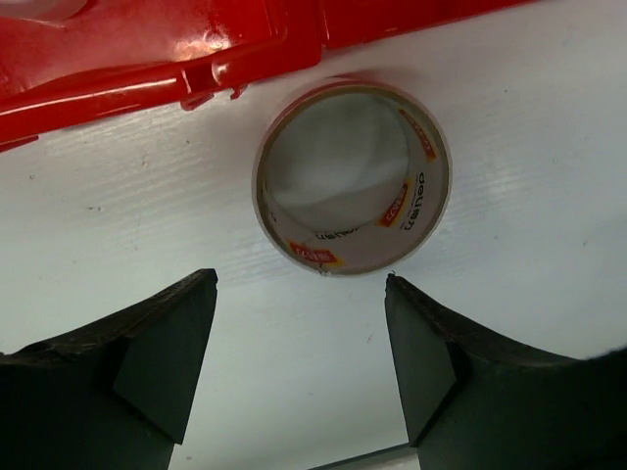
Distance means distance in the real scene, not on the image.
Between point (x=452, y=224) and point (x=289, y=356), the distance is 130 mm.
The depth at point (x=219, y=373) is 248 mm.
Relative to the camera, point (x=350, y=14) sits at a depth of 103 mm.
